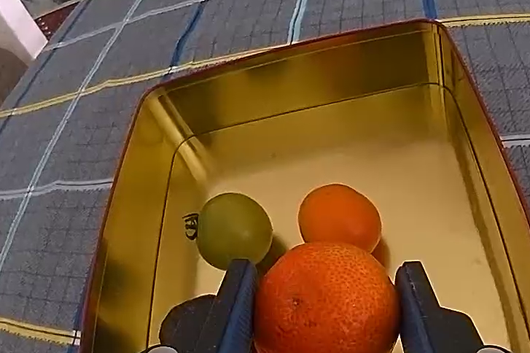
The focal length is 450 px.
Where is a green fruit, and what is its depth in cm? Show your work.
Pixel: (234, 229)
Opposite edges: (197, 231), (273, 231)
Span in pixels = 273 - 197 = 76 px
Real span ~ 3.5 cm
Depth = focal length * real span / span in pixels = 450 * 3.5 / 76 = 20.7 cm
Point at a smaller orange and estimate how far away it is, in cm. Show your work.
Pixel: (340, 216)
Opposite edges: (299, 209), (381, 224)
Span in pixels = sqrt((381 - 299)**2 + (224 - 209)**2) = 83 px
Real span ~ 3.7 cm
Depth = focal length * real span / span in pixels = 450 * 3.7 / 83 = 20.1 cm
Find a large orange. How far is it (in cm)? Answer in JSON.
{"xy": [325, 316], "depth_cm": 9.7}
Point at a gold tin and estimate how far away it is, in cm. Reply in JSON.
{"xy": [307, 70], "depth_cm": 24.9}
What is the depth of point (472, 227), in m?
0.20
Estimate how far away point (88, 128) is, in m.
0.33
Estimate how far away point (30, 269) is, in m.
0.25
